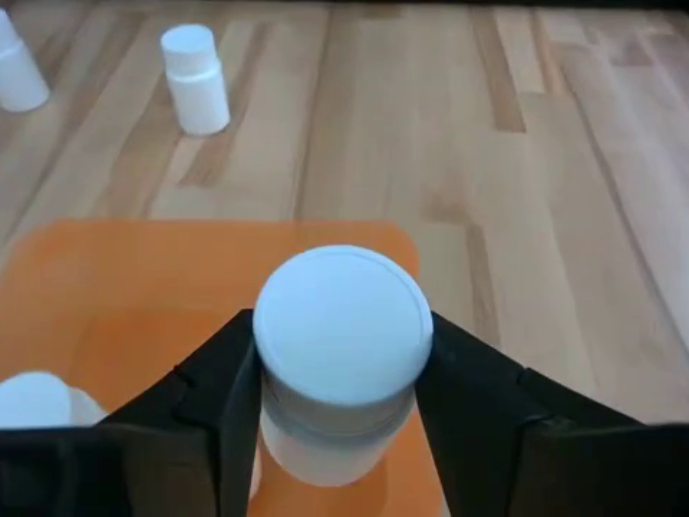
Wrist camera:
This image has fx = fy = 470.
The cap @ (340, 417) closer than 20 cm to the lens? yes
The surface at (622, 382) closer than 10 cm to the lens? no
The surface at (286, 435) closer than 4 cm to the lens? no
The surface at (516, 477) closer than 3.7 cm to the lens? no
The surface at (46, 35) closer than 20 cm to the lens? no
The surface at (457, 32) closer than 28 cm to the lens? no
